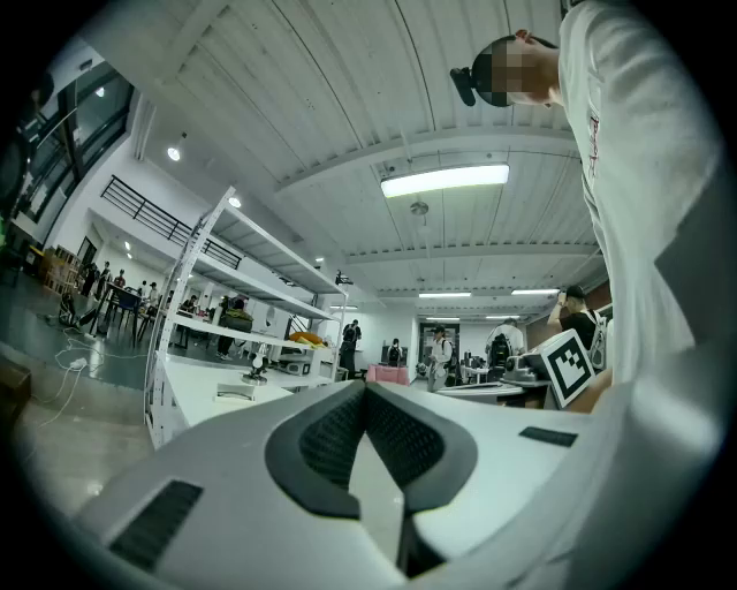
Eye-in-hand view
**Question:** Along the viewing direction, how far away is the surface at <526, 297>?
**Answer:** approximately 157.9 inches

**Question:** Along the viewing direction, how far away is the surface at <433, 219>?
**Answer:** approximately 87.6 inches

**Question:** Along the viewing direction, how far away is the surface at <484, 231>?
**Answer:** approximately 87.9 inches

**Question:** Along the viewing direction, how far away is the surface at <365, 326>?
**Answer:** approximately 209.6 inches

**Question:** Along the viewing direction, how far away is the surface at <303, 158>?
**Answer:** approximately 61.2 inches

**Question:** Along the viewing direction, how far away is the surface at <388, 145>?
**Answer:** approximately 50.3 inches

